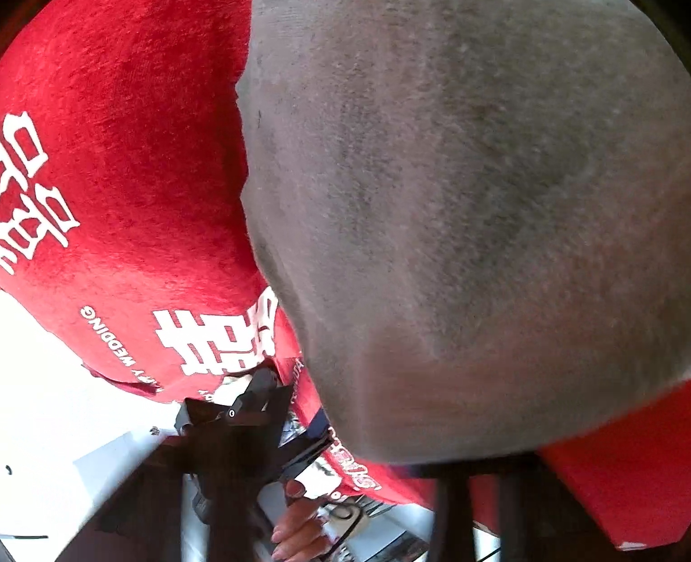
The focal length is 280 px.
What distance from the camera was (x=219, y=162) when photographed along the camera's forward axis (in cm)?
27.7

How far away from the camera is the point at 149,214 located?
28.2cm

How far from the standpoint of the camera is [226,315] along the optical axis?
51.5cm

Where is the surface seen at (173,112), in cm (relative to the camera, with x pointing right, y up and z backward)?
(-16.9, 17.1, -20.2)

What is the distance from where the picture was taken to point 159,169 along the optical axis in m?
0.245

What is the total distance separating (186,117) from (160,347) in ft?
1.746

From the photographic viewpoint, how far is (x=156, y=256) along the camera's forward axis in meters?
0.340

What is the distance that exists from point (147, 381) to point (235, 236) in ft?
2.042

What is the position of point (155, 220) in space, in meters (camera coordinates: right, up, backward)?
(-0.242, 0.080, -0.293)

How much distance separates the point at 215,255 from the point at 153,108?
0.240 meters

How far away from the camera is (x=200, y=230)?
0.339 metres

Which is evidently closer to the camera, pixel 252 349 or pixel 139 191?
pixel 139 191

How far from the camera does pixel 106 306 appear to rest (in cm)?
37.7

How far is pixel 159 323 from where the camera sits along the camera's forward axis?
1.545 feet

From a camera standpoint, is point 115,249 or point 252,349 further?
point 252,349

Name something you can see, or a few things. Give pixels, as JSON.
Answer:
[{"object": "red cover", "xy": [121, 177]}, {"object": "grey cloth", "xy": [459, 223]}]

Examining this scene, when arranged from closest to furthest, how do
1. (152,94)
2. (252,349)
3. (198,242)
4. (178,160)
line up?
1. (152,94)
2. (178,160)
3. (198,242)
4. (252,349)

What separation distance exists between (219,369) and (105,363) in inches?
13.42
